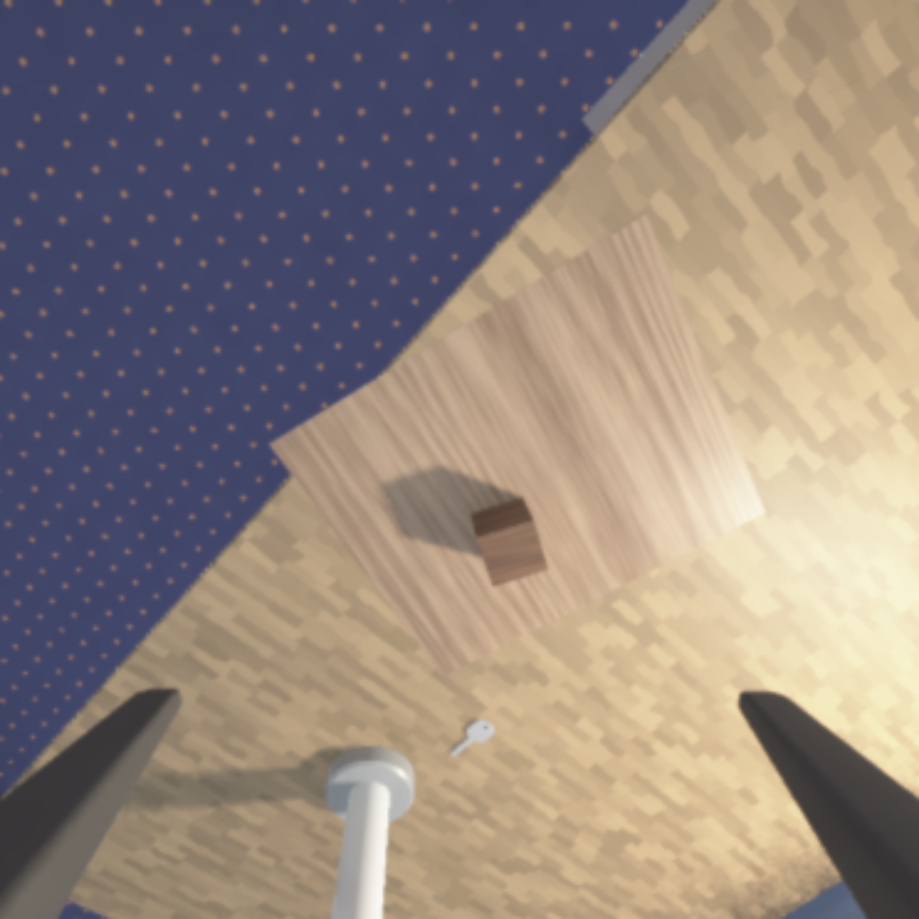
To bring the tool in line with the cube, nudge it right.
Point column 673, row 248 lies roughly thirty-nine centimetres from the fingertips.
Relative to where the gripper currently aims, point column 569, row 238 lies eight centimetres right and nine centimetres up.
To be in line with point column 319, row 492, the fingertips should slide eleven centimetres left.
